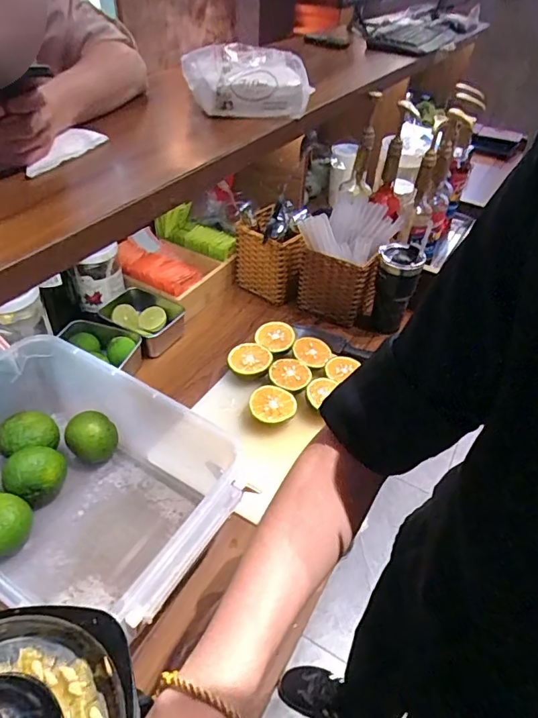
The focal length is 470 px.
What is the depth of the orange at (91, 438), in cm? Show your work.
Opposite edges: (91, 410), (92, 465)
True span ≈ 7.6 cm
Span in pixels = sqrt((92 - 91)^2 + (465 - 410)^2) = 55 px
Depth = focal length * true span / span in pixels = 470 * 7.6 / 55 = 64.9 cm
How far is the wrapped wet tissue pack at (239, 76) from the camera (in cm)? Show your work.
Opposite edges: (185, 80), (309, 81)
True span ≈ 20.3 cm
Span in pixels = sqrt((309 - 185)^2 + (81 - 80)^2) = 124 px
Depth = focal length * true span / span in pixels = 470 * 20.3 / 124 = 76.9 cm
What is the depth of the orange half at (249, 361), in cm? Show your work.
Opposite edges: (227, 359), (272, 359)
True span ≈ 7.7 cm
Span in pixels = 272 - 227 = 45 px
Depth = focal length * true span / span in pixels = 470 * 7.7 / 45 = 80.4 cm
